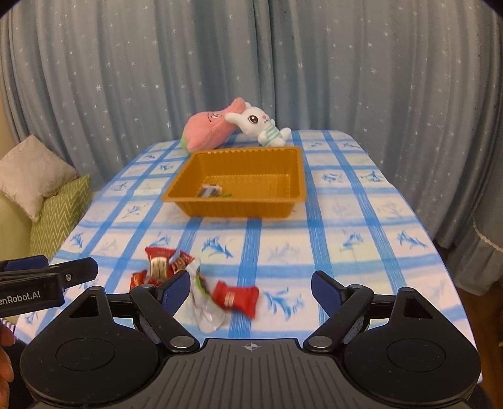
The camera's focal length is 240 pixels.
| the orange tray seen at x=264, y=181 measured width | 26.9 centimeters. |
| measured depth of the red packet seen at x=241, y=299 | 29.2 centimeters. |
